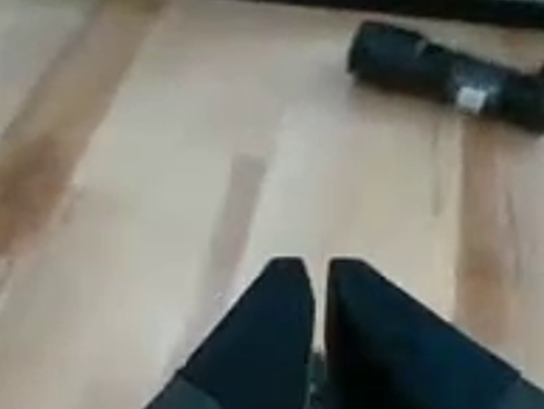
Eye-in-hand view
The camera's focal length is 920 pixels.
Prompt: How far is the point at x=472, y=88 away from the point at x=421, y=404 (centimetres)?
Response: 43 centimetres

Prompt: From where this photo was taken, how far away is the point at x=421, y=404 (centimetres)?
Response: 7 centimetres

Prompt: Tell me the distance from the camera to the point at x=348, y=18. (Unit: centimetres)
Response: 57 centimetres

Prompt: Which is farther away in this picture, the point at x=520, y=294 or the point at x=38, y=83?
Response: the point at x=38, y=83

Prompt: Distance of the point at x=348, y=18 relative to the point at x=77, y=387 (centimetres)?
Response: 30 centimetres

